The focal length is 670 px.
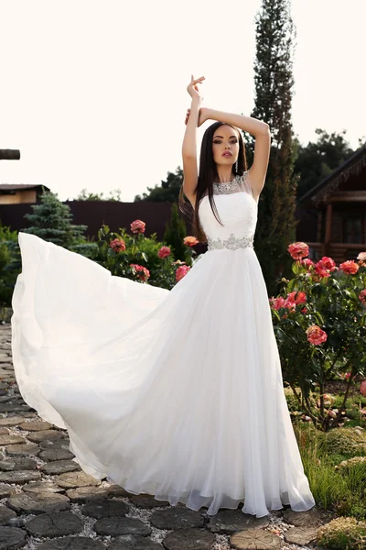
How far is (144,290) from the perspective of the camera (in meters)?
4.52

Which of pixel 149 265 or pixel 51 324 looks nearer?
pixel 51 324

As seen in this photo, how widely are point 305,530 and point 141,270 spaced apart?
4.40 meters

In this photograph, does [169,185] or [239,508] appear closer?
[239,508]

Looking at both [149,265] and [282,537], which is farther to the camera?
[149,265]

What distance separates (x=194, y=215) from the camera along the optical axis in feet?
13.2

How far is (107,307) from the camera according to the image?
4.41 meters

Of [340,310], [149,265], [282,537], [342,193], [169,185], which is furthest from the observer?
[169,185]

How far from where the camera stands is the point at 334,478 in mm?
3969

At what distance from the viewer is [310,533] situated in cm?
345

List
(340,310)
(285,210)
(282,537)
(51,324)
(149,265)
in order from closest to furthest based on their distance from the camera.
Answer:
(282,537), (51,324), (340,310), (149,265), (285,210)

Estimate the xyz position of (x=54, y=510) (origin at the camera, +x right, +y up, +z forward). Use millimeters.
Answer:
(-711, -1298, 3693)

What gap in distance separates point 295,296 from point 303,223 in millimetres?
22428

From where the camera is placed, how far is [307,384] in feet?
16.7

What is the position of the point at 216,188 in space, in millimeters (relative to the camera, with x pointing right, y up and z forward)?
(199, 515, 3973)

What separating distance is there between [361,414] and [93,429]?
10.6 ft

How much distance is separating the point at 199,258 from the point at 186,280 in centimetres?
24

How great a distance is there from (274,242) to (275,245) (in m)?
0.08

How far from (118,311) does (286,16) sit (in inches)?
599

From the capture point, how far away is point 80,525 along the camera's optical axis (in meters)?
3.48

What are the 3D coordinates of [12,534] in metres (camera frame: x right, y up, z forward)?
(-0.85, -1.30, 3.34)

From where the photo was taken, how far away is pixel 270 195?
16.4m

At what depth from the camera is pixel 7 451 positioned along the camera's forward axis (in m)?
4.77
